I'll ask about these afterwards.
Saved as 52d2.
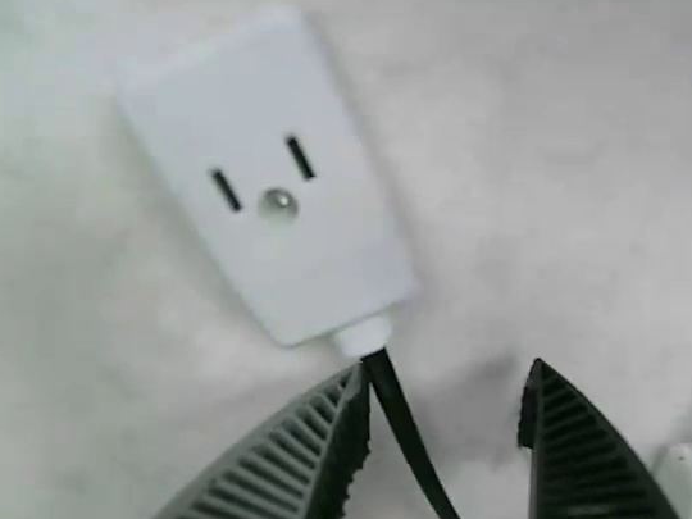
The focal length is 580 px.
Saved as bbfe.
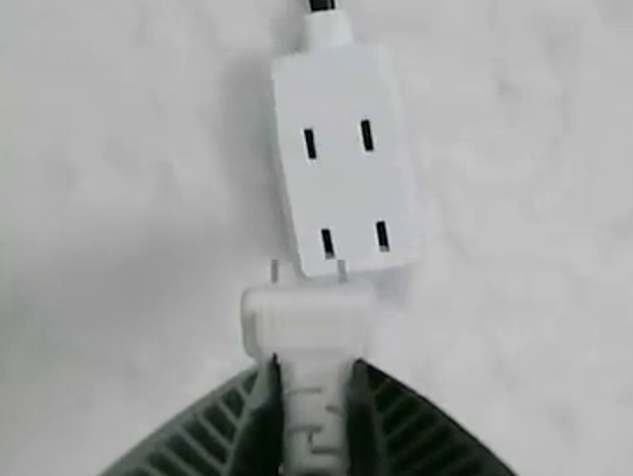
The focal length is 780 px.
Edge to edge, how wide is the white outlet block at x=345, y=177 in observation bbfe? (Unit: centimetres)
2.8
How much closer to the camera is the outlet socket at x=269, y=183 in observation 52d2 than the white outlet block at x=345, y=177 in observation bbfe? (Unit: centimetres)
7.2
